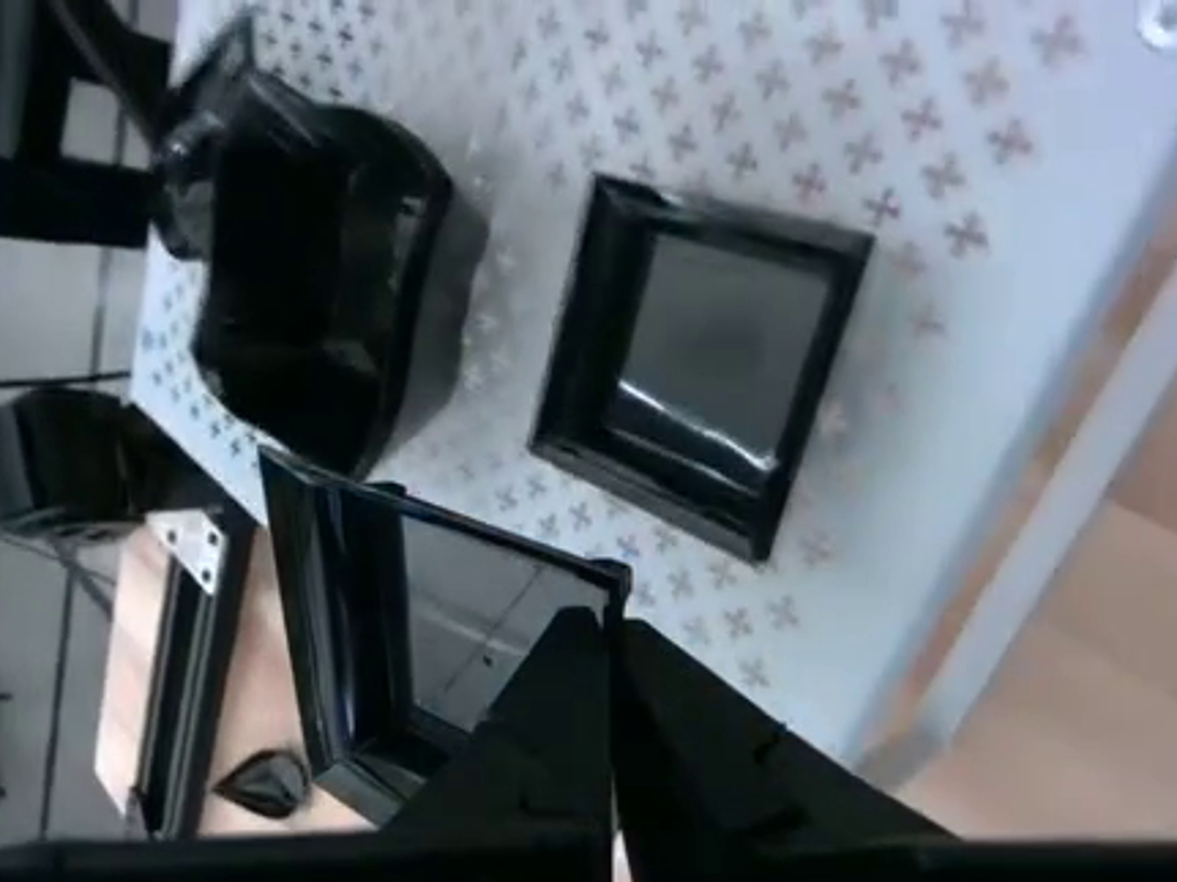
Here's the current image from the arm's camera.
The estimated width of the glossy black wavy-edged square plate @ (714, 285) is 6 cm.
